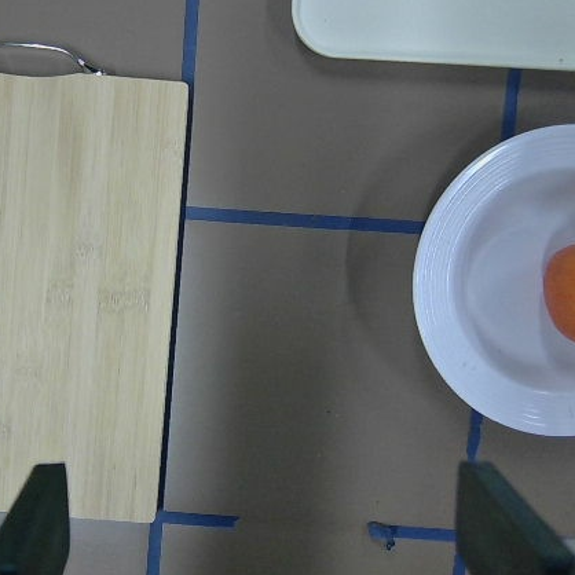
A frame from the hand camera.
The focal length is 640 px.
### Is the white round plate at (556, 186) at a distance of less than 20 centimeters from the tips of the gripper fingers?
no

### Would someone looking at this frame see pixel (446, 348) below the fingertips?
no

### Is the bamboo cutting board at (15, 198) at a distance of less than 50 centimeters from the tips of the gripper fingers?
yes

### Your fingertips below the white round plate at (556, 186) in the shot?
yes

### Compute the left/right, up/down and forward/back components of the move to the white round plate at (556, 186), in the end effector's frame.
right: 23.6 centimeters, then up: 6.9 centimeters, then forward: 30.9 centimeters

